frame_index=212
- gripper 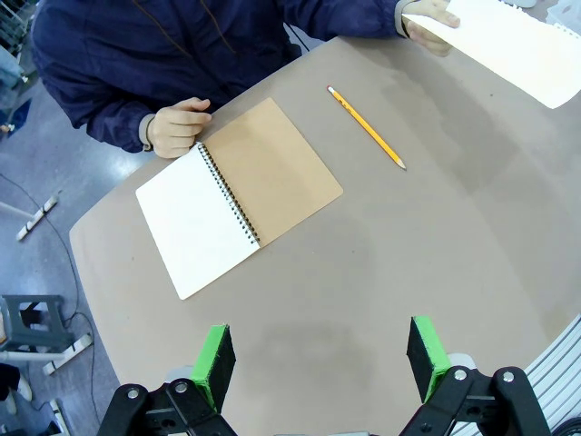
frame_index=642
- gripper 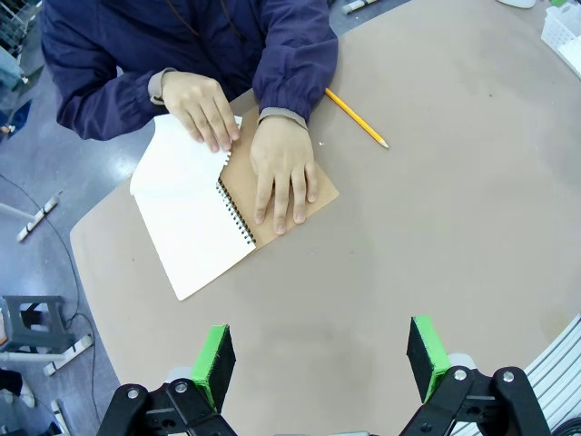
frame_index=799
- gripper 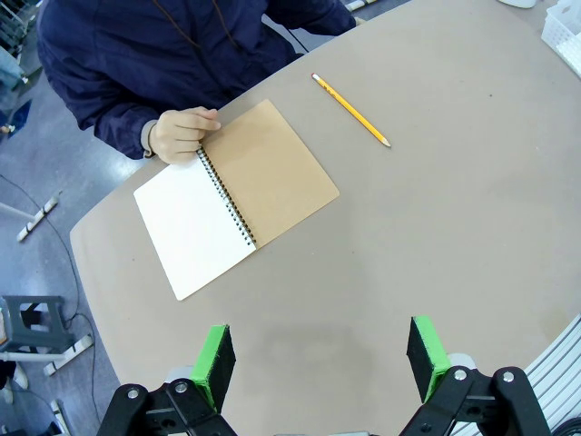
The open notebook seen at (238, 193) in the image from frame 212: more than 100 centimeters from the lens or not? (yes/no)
no
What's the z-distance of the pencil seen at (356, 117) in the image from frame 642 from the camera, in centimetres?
roughly 45.7 centimeters
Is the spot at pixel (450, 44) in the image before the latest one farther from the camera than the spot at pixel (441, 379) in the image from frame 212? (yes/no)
yes
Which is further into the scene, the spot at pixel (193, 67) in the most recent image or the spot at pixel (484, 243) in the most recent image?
the spot at pixel (193, 67) in the most recent image
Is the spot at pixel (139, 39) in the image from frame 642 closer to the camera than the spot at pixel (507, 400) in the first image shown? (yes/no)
no
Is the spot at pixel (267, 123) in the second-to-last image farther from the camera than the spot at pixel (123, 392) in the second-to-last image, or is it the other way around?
the spot at pixel (267, 123) in the second-to-last image
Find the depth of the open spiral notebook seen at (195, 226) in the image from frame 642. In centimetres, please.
roughly 47.5 centimeters
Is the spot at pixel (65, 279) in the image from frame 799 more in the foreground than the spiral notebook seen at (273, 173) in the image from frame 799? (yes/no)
no
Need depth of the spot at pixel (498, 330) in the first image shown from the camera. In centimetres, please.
roughly 34.8 centimeters
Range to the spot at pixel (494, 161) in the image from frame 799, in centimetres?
roughly 40.3 centimeters
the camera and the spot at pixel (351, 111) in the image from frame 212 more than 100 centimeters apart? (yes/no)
no
